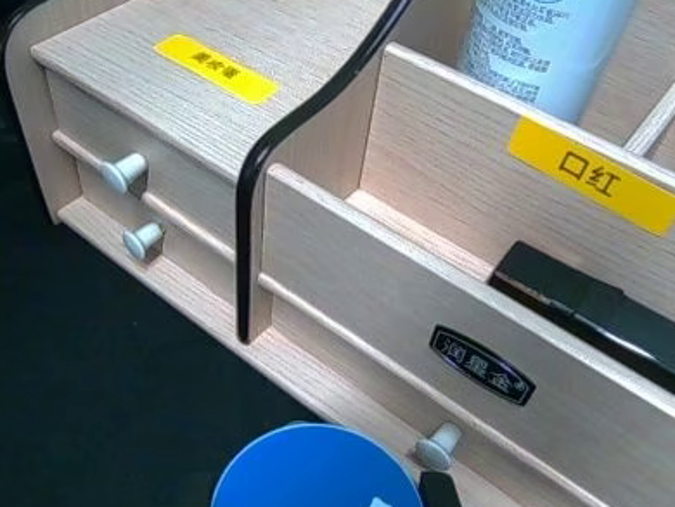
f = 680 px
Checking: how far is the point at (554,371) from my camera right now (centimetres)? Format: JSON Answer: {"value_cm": 16.8}
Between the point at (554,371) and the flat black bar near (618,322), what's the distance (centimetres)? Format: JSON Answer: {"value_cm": 4.7}
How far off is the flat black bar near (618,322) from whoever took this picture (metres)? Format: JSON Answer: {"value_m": 0.203}
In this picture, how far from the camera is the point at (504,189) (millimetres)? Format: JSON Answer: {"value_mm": 218}
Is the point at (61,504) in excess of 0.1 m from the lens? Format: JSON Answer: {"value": true}
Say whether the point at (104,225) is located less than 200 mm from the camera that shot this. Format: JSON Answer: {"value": false}
